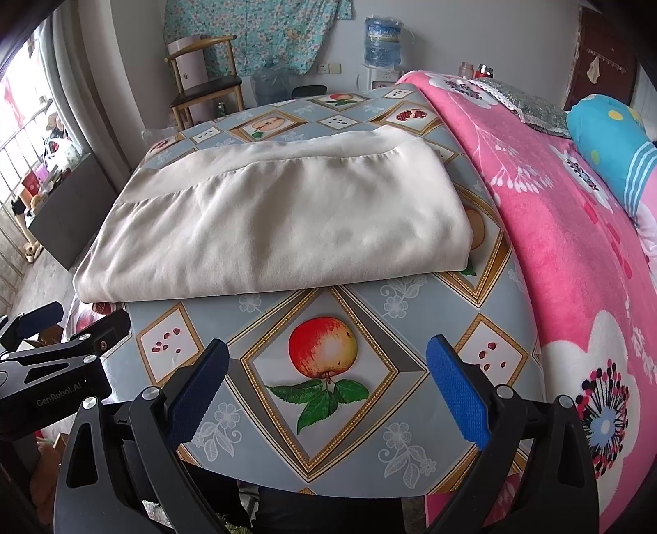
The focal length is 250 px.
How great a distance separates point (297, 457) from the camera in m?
0.152

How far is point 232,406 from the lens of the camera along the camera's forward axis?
0.572ft

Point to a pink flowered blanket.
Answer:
[575, 247]

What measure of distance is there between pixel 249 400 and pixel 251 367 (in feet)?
0.094

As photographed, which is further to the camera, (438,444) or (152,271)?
(152,271)

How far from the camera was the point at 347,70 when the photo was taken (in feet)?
4.813

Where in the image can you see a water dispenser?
(384, 45)

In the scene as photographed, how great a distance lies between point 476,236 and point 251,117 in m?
0.527

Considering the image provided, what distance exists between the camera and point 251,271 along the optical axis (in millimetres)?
211

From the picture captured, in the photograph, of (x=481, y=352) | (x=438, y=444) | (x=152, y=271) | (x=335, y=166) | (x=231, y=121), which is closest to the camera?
(x=438, y=444)

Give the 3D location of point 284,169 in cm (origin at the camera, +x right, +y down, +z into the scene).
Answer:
(-4.8, -11.9, 27.5)

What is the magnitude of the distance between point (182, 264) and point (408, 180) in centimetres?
26.8

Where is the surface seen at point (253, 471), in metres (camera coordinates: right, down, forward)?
(-0.056, 0.155, 0.145)

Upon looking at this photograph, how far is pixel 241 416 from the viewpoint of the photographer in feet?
0.557

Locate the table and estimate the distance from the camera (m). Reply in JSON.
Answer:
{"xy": [411, 436], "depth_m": 0.156}

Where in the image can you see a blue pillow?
(608,136)

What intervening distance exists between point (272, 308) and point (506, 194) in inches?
13.78

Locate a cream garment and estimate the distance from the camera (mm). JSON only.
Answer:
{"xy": [283, 222], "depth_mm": 244}

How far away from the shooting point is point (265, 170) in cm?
26.8

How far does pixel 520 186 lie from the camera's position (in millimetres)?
280

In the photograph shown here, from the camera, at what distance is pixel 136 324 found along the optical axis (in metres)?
0.216

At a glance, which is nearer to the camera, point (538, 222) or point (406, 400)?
point (406, 400)
